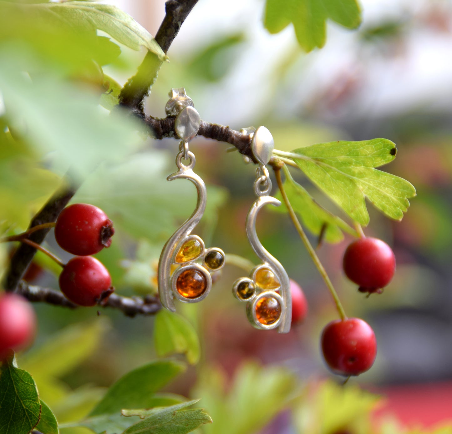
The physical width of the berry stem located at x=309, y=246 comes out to 1 mm.
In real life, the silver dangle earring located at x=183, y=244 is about 39 mm long.
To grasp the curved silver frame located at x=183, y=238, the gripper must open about 10 mm.
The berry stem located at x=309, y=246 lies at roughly 144 mm from the camera.
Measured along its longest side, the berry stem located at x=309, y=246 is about 33 mm.
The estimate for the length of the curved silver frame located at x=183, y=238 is 29 mm.
